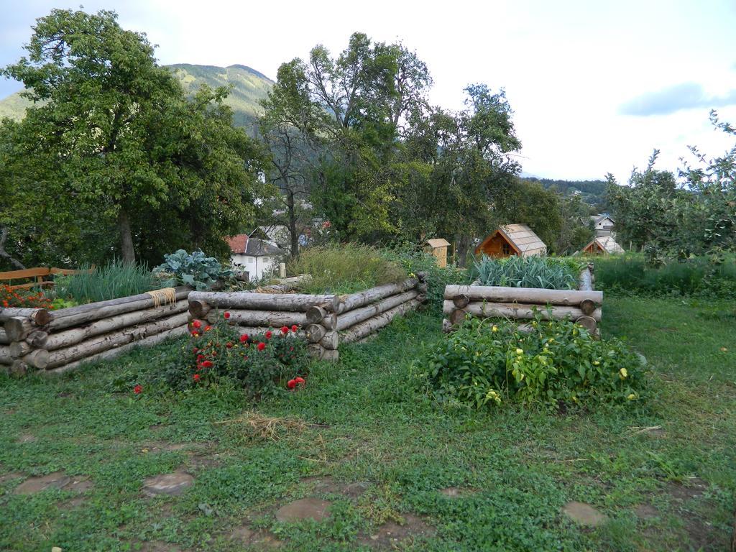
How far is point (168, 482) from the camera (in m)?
3.43
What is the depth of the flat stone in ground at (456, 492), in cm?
326.4
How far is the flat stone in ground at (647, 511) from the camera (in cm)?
300.6
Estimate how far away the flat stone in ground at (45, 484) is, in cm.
346.3
